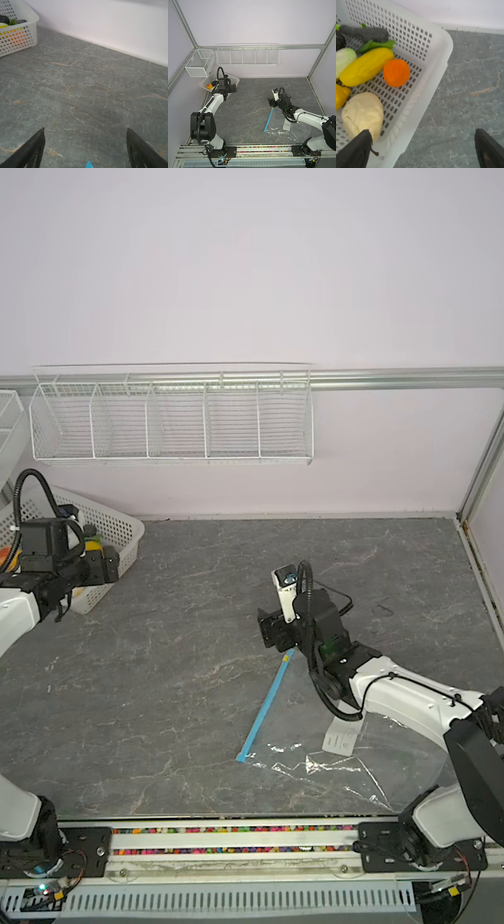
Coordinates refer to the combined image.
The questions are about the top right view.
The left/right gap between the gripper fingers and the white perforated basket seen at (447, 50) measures 5.0 cm to the right.
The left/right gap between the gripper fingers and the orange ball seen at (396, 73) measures 4.9 cm to the left.
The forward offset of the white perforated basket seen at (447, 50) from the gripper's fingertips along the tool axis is 14.4 cm.
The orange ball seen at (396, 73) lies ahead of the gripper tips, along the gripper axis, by 15.6 cm.
